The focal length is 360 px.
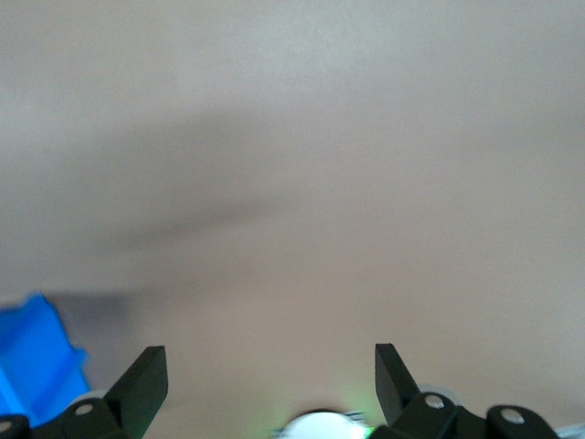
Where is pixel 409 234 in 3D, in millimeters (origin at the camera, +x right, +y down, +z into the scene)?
(188, 22, 581)

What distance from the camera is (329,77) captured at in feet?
1.576

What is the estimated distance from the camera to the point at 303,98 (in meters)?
0.487

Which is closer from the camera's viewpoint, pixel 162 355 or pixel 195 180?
pixel 162 355

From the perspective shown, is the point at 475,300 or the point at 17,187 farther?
the point at 475,300

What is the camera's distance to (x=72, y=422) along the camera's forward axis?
9.7 centimetres

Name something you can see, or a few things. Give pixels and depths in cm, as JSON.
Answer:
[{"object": "blue bin", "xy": [32, 358], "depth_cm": 48.9}]

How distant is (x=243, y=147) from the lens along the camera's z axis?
0.505 meters

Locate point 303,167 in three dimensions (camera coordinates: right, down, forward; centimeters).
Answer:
(1.2, -7.8, 52.4)

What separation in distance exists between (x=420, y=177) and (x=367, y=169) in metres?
0.085

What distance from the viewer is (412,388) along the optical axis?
114 millimetres

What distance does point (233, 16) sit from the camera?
44.3cm

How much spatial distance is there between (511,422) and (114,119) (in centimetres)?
52.2

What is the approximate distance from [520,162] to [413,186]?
0.175m

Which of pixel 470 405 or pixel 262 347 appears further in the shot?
pixel 470 405

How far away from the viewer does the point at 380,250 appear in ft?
1.926

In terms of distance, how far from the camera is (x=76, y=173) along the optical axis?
49.5cm

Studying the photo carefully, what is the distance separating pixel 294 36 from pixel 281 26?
0.020m
